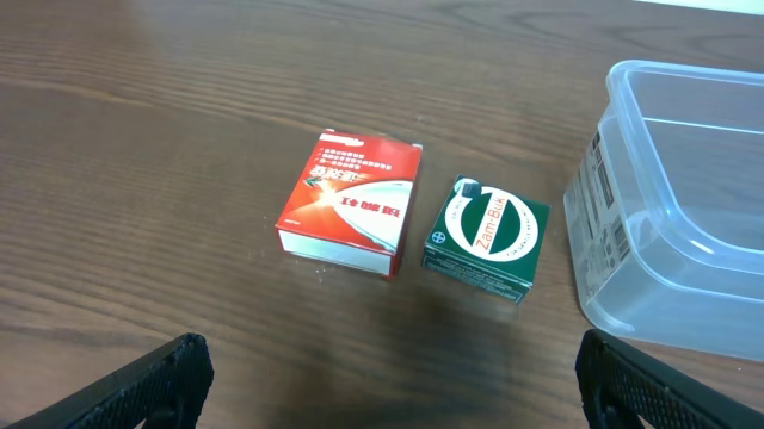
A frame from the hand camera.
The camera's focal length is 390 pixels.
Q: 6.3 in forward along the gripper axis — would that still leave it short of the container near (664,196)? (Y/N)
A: N
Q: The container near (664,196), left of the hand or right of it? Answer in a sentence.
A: To reach the container near (664,196), the hand has to go right.
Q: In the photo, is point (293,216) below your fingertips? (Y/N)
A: N.
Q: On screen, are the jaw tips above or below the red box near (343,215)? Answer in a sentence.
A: The jaw tips appear below the red box near (343,215) in the image.
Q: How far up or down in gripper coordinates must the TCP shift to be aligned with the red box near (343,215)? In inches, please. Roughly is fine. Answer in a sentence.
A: The gripper's vertical error to the red box near (343,215), expressed in its own frame, is 1 in down.
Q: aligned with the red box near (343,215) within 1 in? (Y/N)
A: N
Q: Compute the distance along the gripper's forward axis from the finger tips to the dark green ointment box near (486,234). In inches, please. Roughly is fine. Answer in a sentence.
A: Measured along the approach axis, the fingertips are short of the dark green ointment box near (486,234) by 5 in.
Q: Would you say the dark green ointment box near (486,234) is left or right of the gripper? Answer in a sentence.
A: For alignment with the dark green ointment box near (486,234), the direction of travel is right.
